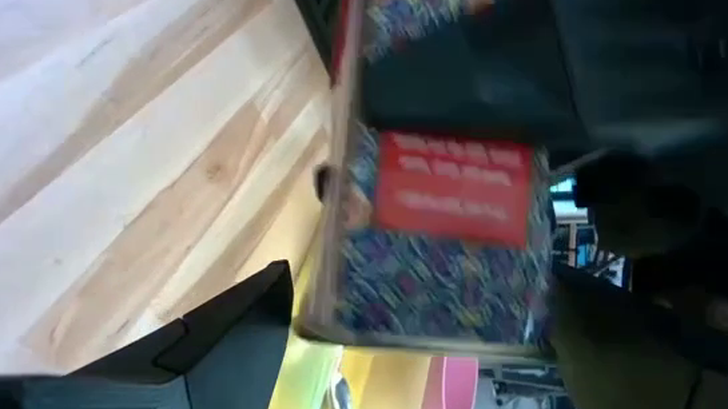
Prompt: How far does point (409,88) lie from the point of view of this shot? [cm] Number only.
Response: 7.2

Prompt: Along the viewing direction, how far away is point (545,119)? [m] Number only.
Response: 0.070

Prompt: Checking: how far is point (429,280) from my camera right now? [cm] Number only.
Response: 7.1

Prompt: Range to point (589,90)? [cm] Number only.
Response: 7.1

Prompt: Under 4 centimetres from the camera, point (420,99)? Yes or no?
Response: No

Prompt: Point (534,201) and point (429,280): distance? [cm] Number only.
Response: 2.4

